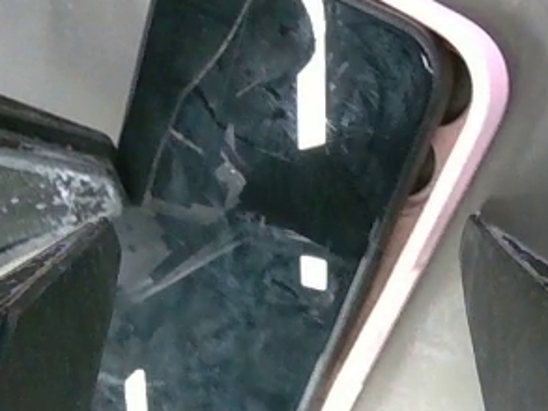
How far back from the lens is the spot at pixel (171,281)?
Roughly 18.2cm.
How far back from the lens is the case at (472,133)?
Roughly 13.5cm.
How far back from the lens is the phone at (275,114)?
Roughly 15.0cm.
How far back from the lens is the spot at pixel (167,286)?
Roughly 18.4cm.
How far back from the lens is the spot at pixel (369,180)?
Roughly 14.1cm.
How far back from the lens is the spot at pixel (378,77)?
Roughly 13.4cm.
